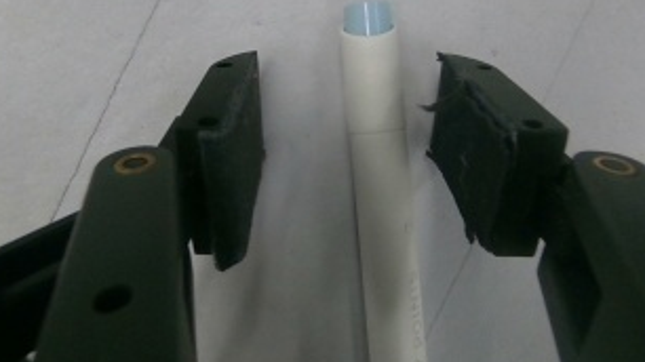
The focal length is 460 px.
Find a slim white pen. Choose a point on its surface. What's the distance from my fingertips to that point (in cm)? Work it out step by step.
Where the fingertips would meet: pixel (338, 114), depth ≈ 10.8 cm
Slim white pen: pixel (384, 198), depth ≈ 10.1 cm
Forward = object depth - fingertip depth = 10.1 - 10.8 = -0.7 cm
Right of the fingertips ≈ 1.0 cm
Down from the fingertips ≈ 1.9 cm
Distance = sqrt(forward^2 + right^2 + down^2) = sqrt((-0.7)^2 + 1.0^2 + 1.9^2) = 2.3 cm
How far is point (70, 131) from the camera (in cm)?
10.7
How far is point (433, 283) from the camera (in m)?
0.109
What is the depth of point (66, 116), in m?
0.107
